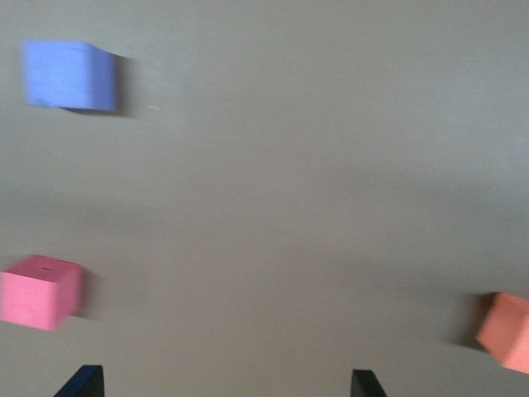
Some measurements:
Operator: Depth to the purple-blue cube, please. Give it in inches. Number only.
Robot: 15.1
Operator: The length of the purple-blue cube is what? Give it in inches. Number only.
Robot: 3.3
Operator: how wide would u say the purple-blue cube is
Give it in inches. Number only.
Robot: 2.3
